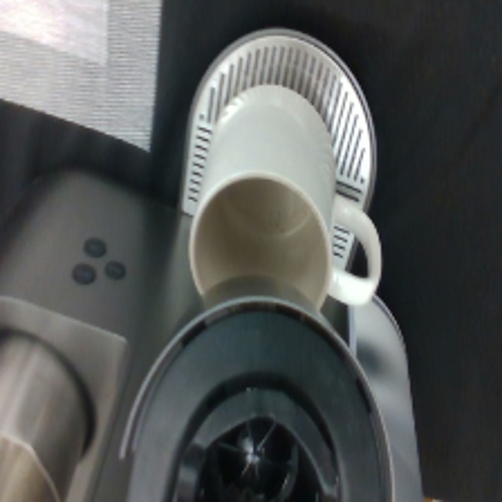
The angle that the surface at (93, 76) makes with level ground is 2 deg.
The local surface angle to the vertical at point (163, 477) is 48 deg.
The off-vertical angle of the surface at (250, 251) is 11 deg.
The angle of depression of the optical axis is 55 deg.
